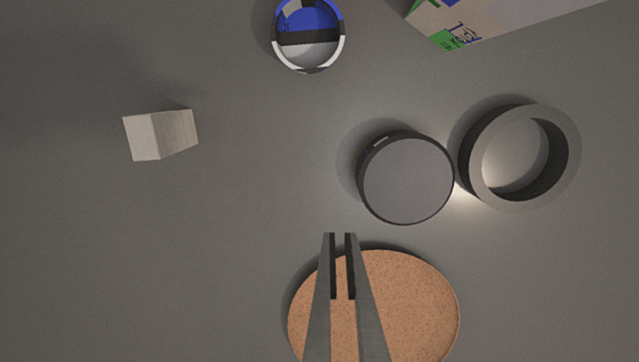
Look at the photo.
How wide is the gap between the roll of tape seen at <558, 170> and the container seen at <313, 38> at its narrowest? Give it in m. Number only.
0.14

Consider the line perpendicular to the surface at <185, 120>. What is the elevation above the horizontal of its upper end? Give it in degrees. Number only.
0

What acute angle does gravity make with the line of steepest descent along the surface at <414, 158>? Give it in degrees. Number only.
90

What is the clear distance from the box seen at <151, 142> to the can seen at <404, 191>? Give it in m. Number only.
0.15

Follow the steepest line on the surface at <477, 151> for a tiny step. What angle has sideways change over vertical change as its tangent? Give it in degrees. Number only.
89

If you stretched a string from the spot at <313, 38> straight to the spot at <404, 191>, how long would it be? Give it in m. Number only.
0.15

